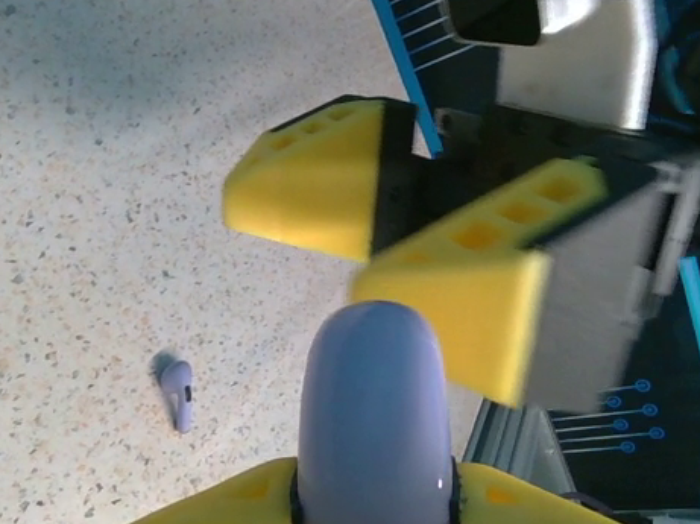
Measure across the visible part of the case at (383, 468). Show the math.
Actual span ≈ 1.9 cm
Edges: (298, 465), (451, 471)
Span in the image = sqrt((451 - 298)^2 + (471 - 465)^2) = 153 px
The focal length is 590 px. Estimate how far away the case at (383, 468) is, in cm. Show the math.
Depth = focal length * actual span / span in the image = 590 * 1.9 / 153 = 7.3 cm
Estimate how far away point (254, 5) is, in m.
0.399
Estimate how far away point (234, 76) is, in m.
0.365
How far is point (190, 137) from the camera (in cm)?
32.1
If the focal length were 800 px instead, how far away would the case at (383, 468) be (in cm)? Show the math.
Depth = focal length * actual span / span in the image = 800 * 1.9 / 153 = 9.9 cm
